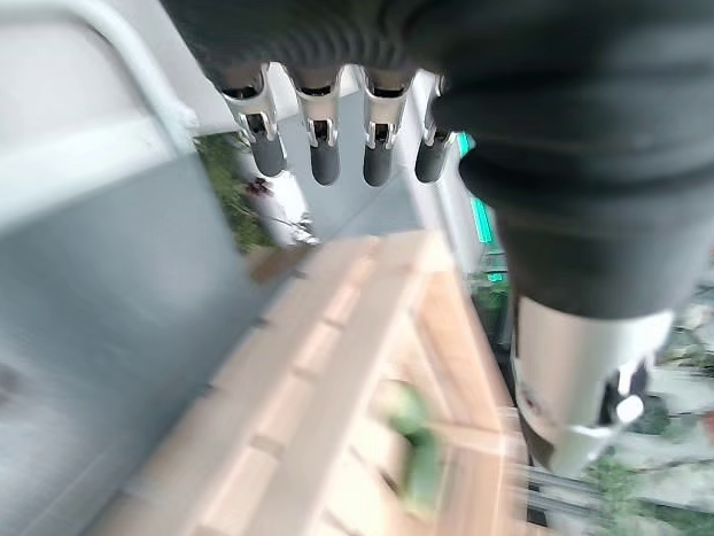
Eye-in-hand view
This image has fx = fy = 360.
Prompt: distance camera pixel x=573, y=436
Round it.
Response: 11 centimeters

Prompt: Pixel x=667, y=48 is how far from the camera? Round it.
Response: 5 centimeters

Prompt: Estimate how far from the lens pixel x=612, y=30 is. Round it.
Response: 5 centimeters

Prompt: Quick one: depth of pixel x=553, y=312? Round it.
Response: 8 centimeters

